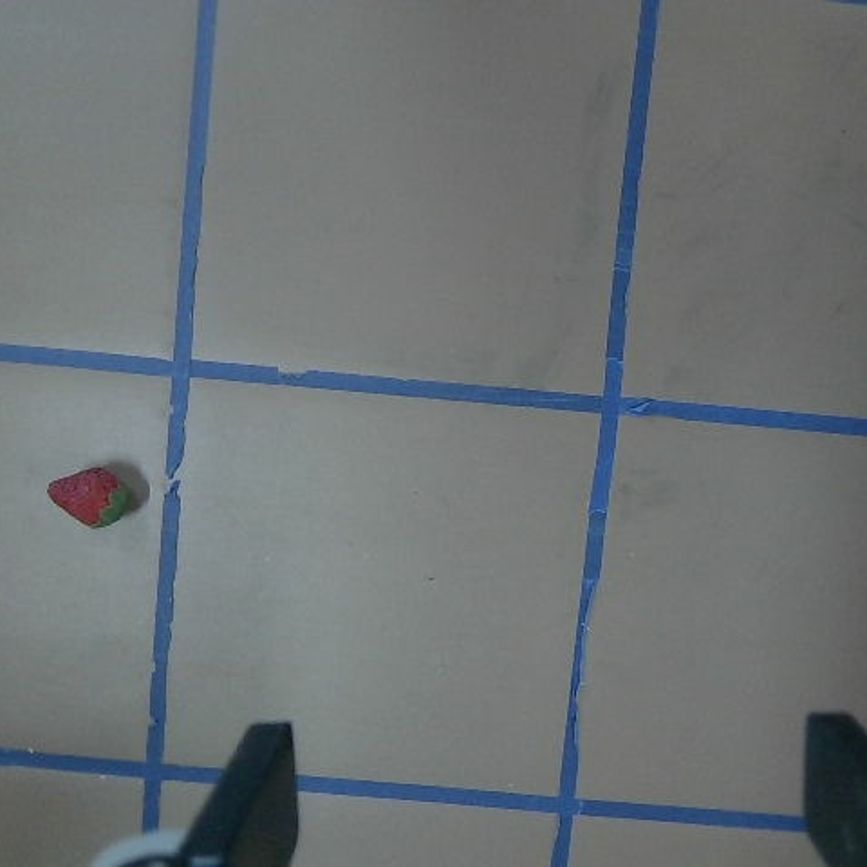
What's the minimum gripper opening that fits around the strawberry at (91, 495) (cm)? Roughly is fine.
3 centimeters

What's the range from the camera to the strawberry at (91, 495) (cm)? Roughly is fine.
45 centimeters

